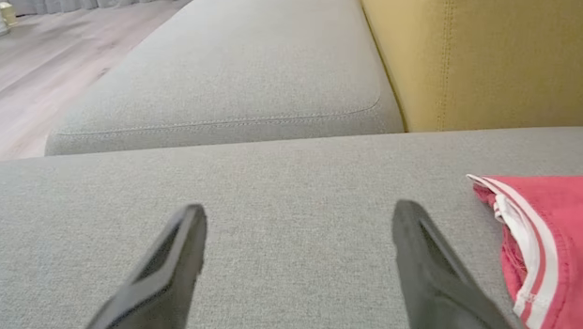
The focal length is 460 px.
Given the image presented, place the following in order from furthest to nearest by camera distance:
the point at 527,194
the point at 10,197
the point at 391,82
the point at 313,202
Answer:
the point at 391,82, the point at 10,197, the point at 313,202, the point at 527,194

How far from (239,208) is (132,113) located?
0.403 metres

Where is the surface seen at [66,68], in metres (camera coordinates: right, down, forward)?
(-1.136, -0.485, 2.341)

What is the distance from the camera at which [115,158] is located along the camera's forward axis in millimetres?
530

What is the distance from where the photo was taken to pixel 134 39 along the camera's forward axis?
2.709 m

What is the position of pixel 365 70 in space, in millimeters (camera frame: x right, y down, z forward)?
(124, -156, 780)

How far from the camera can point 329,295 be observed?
29.3 cm

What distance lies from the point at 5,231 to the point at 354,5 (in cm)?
107.1

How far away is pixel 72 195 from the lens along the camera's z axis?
0.443m

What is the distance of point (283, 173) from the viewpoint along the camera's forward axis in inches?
17.15

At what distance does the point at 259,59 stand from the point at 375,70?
0.202 m

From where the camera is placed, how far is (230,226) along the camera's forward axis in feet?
1.192

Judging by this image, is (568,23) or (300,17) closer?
(568,23)

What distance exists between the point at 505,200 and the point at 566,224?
38 mm

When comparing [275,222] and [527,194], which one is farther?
[275,222]

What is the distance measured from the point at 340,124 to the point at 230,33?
41.9 cm

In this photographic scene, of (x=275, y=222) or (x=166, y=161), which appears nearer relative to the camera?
(x=275, y=222)

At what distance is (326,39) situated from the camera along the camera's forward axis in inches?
35.55

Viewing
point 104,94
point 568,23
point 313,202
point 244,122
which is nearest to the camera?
point 313,202

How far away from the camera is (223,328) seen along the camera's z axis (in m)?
0.279

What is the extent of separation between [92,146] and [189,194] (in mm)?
358

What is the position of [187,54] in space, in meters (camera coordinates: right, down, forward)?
(-0.195, -0.204, 0.871)

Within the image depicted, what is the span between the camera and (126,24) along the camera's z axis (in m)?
3.141
